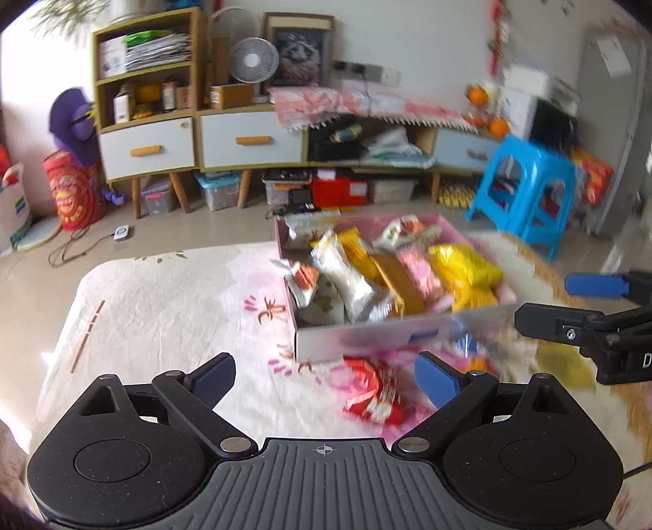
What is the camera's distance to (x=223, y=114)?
871 mm

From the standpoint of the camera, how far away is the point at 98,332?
268 millimetres

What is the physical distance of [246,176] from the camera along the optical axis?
1075 millimetres

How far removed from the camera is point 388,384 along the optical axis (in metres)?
0.228

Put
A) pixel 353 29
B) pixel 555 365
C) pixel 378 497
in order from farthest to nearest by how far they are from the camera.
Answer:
pixel 353 29
pixel 555 365
pixel 378 497

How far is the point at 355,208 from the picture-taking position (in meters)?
1.216

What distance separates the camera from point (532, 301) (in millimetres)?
367

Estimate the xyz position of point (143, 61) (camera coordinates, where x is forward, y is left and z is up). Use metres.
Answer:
(0.656, 0.596, 0.719)

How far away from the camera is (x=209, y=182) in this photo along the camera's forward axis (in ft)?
3.479

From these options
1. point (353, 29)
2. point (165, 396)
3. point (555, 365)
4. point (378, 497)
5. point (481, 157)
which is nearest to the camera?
point (378, 497)

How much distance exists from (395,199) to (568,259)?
0.940 m

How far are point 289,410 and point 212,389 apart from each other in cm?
14.4

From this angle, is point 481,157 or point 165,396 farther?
point 481,157

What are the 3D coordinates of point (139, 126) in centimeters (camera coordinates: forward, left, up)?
(80.0, 63.9, 53.4)

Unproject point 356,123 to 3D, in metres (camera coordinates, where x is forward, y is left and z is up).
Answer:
(1.006, -0.112, 0.581)

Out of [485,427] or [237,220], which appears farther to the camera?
[237,220]

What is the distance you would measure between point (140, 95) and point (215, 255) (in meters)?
0.975

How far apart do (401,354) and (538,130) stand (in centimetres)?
149.4

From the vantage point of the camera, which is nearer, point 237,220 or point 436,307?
point 436,307

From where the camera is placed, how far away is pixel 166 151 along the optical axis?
0.891 metres

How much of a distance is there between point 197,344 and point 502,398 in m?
0.272

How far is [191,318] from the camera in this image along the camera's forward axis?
0.993 feet

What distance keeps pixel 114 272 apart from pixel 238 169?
787 millimetres
